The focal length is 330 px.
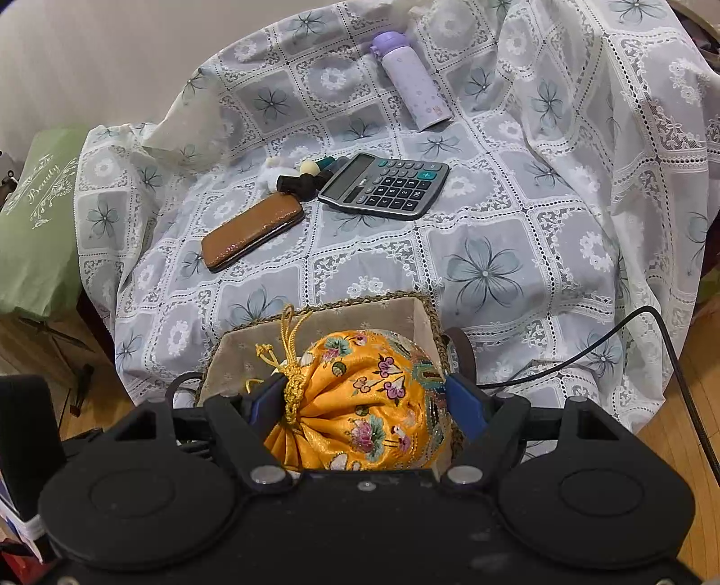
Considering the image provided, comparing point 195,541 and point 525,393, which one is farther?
point 525,393

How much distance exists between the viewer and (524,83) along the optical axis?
38.1 centimetres

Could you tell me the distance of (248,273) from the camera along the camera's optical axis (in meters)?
0.392

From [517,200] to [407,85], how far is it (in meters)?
0.289

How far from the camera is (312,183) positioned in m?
0.452

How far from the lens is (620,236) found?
24.5cm

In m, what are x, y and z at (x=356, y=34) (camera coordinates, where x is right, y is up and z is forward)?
(-0.021, 0.450, 0.450)

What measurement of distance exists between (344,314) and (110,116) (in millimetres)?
746

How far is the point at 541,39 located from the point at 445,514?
1.691 ft

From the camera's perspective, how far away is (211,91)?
498 millimetres

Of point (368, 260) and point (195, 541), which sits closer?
point (195, 541)

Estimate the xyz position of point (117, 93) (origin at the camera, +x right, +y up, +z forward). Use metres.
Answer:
(-0.557, 0.454, 0.490)

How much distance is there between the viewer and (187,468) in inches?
2.09

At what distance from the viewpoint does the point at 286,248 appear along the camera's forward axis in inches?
15.86

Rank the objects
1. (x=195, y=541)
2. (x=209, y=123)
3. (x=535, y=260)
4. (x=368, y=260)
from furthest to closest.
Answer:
1. (x=209, y=123)
2. (x=368, y=260)
3. (x=535, y=260)
4. (x=195, y=541)

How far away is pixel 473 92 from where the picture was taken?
0.485 metres

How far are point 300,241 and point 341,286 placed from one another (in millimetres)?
103
